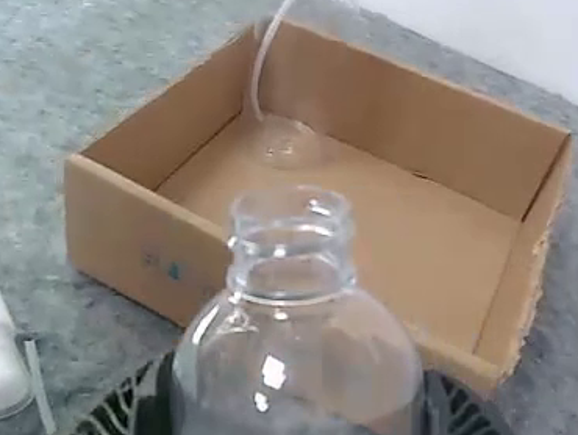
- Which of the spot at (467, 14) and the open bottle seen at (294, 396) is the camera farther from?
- The spot at (467, 14) is more distant.
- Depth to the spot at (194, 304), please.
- Estimated at 298 millimeters.
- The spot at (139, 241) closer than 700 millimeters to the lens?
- Yes
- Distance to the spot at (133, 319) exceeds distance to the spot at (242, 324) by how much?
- Estimated 195 millimeters.
